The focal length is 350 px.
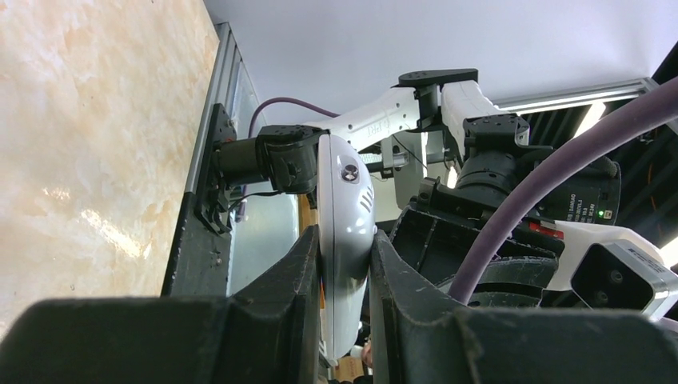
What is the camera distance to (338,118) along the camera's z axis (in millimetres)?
493

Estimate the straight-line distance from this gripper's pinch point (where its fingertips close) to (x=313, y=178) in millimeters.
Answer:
305

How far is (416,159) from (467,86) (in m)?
0.518

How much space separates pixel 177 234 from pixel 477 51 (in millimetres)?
684

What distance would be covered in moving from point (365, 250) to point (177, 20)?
1.465ft

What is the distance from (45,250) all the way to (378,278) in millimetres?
212

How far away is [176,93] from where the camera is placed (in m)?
0.396

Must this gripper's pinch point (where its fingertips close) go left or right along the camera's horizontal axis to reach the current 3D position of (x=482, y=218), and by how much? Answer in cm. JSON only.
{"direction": "right", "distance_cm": 9.0}

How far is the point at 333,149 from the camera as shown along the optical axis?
4.67 inches

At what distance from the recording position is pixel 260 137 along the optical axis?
1.445 feet

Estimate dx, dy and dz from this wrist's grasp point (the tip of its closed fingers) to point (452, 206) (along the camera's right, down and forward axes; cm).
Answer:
(7.5, -0.9, 9.1)

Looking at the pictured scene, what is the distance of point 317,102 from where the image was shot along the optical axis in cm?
80.0

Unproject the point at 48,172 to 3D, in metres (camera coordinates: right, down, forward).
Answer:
(-0.183, -0.012, 0.211)

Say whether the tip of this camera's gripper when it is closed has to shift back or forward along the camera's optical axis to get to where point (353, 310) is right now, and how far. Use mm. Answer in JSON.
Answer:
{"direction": "back", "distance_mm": 25}

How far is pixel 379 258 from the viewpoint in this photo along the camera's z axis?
11.0 cm

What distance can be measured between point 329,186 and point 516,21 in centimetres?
75.5

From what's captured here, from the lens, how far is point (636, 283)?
190 mm

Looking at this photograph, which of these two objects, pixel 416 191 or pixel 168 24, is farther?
pixel 416 191

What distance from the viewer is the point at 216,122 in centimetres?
47.9

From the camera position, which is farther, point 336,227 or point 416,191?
point 416,191

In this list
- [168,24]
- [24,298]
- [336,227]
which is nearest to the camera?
[336,227]

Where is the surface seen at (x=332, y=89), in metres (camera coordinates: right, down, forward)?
(-0.028, -0.230, 0.774)

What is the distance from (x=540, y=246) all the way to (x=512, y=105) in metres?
0.738

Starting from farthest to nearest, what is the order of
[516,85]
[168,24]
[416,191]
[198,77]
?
[416,191]
[516,85]
[198,77]
[168,24]

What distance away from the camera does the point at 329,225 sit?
0.108 m

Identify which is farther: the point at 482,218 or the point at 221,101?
the point at 221,101

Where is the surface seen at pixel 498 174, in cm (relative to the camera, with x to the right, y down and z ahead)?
(12.7, -1.4, 28.3)
